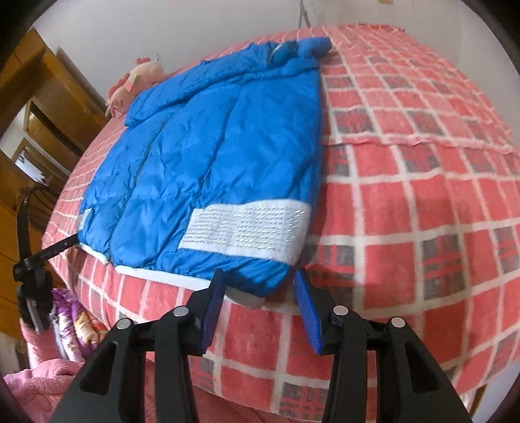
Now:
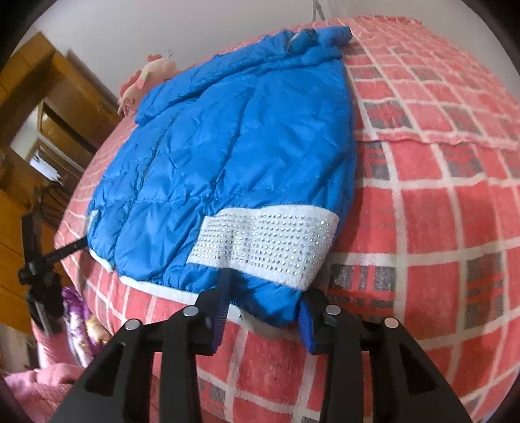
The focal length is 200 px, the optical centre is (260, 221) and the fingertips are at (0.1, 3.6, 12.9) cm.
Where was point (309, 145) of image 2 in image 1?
[282, 150]
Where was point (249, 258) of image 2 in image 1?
[235, 241]
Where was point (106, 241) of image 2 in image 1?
[101, 235]
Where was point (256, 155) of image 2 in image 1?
[238, 158]
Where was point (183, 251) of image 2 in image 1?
[175, 238]
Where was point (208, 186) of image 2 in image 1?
[197, 184]
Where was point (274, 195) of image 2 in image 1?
[254, 192]
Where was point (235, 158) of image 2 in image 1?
[219, 160]
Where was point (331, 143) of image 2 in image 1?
[300, 149]
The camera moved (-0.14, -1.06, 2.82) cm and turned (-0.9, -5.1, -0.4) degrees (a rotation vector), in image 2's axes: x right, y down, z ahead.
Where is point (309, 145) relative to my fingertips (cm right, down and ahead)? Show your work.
Match in image 1: (282, 150)
Lens distortion: small
Without the rotation = (282, 150) rotated by (0.9, 5.1, 0.4) degrees = (301, 146)
Shift in x = 301 - 309 = -8 px, too small to triangulate
Depth by eye ≈ 12.4 cm
Right of the camera ≈ 3.3 cm
Down from the camera ≈ -5.1 cm
From the fingertips = (right, down, depth) - fingertips = (3.3, -5.1, 12.4) - (0.1, 3.6, 12.9) = (3.2, -8.7, -0.5) cm
Between the fingers? no
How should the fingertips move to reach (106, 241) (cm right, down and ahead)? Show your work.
Match in image 1: (101, 235)
Lens distortion: too large to triangulate
Depth by eye ≈ 18.7 cm
Right of the camera ≈ -18.5 cm
Down from the camera ≈ 2.3 cm
From the fingertips = (right, down, depth) - fingertips = (-18.5, 2.3, 18.7) - (0.1, 3.6, 12.9) = (-18.6, -1.3, 5.8) cm
Between the fingers? no
